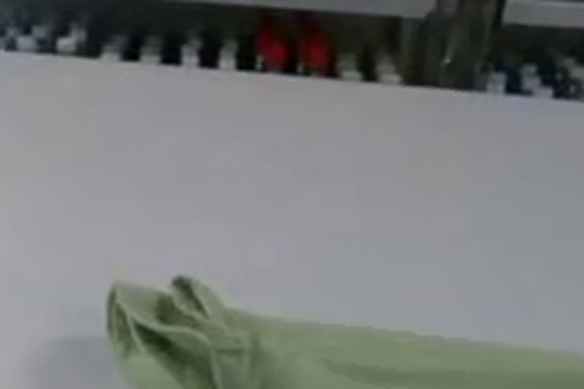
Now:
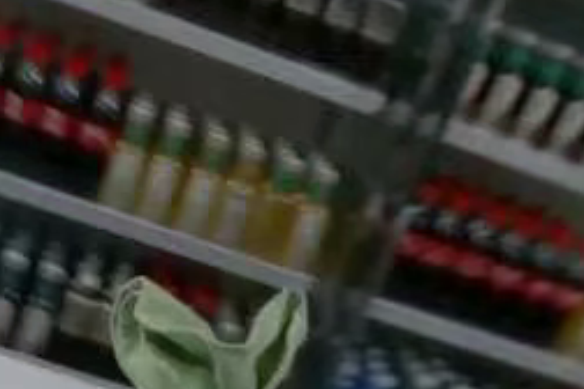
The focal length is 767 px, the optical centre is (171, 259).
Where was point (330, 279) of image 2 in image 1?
out of view
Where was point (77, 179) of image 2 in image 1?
out of view
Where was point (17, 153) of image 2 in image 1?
out of view
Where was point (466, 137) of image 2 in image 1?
out of view
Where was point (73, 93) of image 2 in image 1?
out of view
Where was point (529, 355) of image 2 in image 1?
out of view
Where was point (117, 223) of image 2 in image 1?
out of view
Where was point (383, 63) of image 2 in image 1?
out of view
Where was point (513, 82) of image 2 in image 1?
out of view
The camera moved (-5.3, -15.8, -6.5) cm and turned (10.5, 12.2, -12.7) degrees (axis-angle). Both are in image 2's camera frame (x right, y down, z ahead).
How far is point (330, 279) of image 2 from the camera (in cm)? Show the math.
Match in image 1: out of view, so can't triangulate
Depth by eye ≈ 140.5 cm
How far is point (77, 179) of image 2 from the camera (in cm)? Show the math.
Match in image 1: out of view, so can't triangulate
Depth by eye ≈ 142.4 cm
